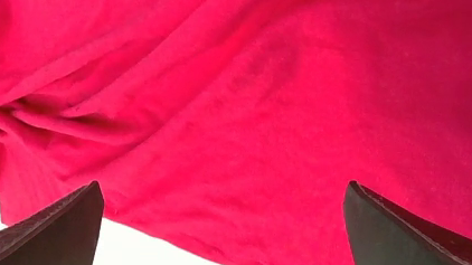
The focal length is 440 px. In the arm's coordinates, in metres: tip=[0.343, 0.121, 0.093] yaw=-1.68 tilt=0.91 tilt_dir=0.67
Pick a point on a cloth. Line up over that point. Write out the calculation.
Cloth: at (223, 44)
Going straight down, the gripper lands at: (336, 144)
Error right in the picture ≈ -0.067 m
Error up in the picture ≈ 0.044 m
Picture right, in the arm's axes = (cos(yaw), sin(yaw)) = (cos(-1.68), sin(-1.68)) = (-0.109, -0.994)
Picture up, in the arm's axes = (-sin(yaw), cos(yaw)) = (0.994, -0.109)
Move = error right × picture right + error up × picture up = -0.067 × (-0.109, -0.994) + 0.044 × (0.994, -0.109) = (0.051, 0.062) m
Goal = tip + move = (0.343, 0.121) + (0.051, 0.062) = (0.394, 0.183) m
Length of the move = √(0.051² + 0.062²) = 0.080 m
Already lined up (within 0.02 m)? 0.080 ≥ 0.02, so no
